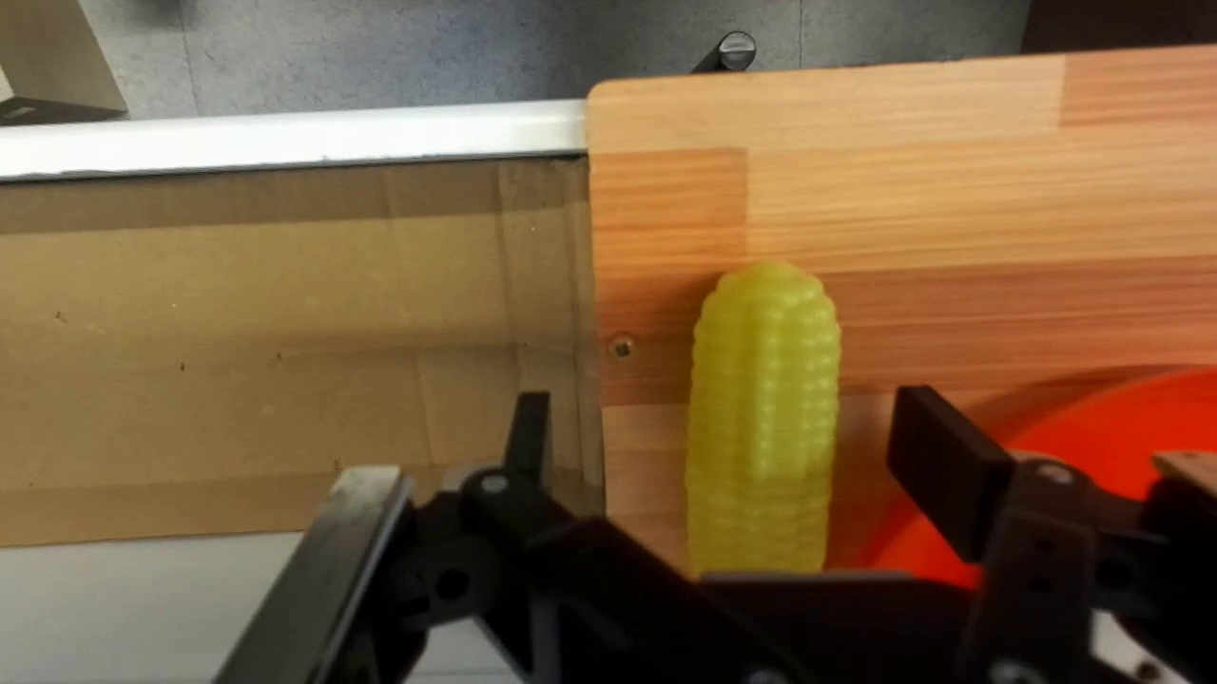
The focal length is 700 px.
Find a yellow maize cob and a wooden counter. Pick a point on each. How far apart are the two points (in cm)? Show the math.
Yellow maize cob: at (766, 409), depth ≈ 14.9 cm
Wooden counter: at (903, 191), depth ≈ 16.1 cm
Gap across the image ≈ 6.0 cm
Depth gap = 16.1 - 14.9 = 1.2 cm
Total distance = √(gap across the image² + depth gap²) = √(6.0² + 1.2²) = 6.1 cm
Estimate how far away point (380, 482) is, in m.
0.112
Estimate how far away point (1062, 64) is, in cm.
15.5
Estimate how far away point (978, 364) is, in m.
0.172
